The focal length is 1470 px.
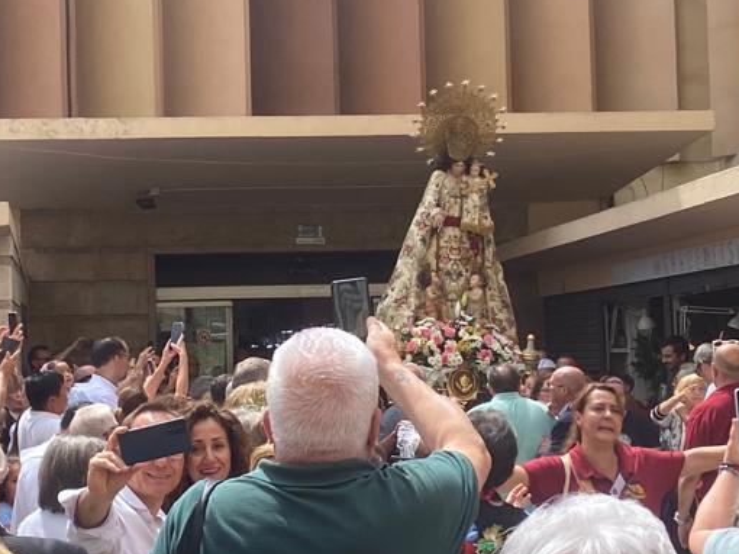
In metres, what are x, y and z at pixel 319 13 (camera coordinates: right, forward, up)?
(-0.69, 20.29, 3.62)

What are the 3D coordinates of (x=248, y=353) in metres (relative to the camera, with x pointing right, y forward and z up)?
(-1.74, 21.30, -1.10)

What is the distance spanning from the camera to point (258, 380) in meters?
7.42

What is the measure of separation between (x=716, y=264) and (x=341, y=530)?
14564 mm

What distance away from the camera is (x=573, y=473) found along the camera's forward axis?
268 inches

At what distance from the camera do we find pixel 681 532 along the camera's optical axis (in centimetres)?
738

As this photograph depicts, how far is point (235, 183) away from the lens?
1968cm

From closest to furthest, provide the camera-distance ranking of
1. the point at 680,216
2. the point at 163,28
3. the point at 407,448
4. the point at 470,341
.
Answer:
1. the point at 407,448
2. the point at 470,341
3. the point at 680,216
4. the point at 163,28

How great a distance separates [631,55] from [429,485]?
1854 centimetres

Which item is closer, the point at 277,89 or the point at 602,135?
the point at 602,135

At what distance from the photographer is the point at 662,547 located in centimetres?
263

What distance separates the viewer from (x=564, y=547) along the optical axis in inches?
101

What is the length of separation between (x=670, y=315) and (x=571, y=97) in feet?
11.9

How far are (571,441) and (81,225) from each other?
13951mm

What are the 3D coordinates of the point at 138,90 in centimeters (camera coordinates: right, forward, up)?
(-308, 1965, 248)

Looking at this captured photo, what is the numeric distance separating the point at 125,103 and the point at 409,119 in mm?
4936

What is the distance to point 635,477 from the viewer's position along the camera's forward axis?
689cm

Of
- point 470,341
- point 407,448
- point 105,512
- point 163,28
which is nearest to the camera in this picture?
point 105,512

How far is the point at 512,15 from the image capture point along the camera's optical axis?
21112mm

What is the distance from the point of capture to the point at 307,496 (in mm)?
3175

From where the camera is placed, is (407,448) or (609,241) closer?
(407,448)

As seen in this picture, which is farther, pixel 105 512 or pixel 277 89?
pixel 277 89

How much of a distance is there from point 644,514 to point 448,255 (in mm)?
10527
